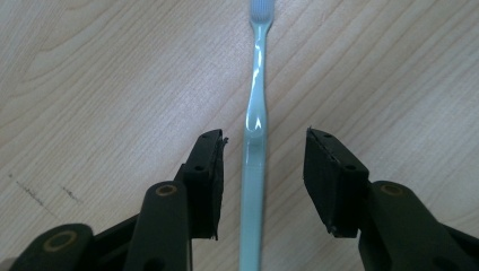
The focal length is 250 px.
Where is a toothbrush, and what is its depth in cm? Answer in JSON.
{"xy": [261, 11], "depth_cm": 12.1}
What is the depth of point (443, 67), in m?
0.12
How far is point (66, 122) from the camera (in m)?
0.15
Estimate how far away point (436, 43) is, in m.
0.12
